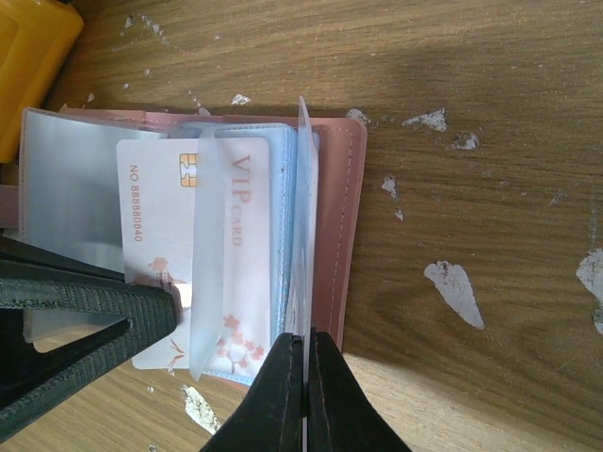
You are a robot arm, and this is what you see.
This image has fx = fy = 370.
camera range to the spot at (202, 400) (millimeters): 157
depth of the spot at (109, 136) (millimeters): 136
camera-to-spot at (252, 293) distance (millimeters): 126
